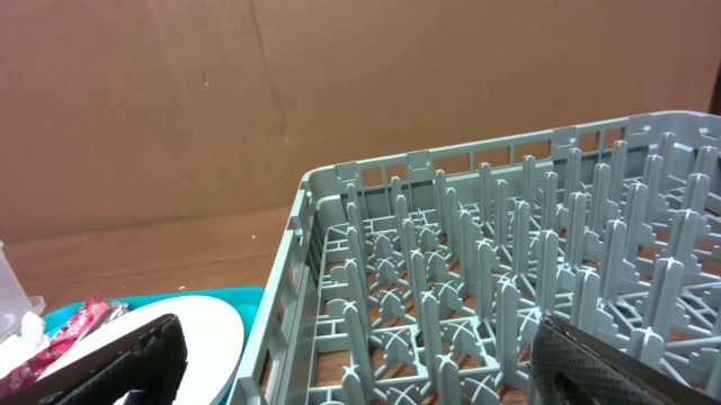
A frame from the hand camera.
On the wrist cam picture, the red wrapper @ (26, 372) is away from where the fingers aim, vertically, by 20.8 cm down.
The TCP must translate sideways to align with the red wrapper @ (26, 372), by 30.2 cm left.
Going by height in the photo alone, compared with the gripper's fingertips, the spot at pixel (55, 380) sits lower.
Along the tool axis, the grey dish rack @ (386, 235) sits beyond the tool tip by 33.3 cm.
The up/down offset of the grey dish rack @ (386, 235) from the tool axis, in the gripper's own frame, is 16.1 cm down.
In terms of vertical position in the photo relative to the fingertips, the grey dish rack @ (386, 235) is further up.
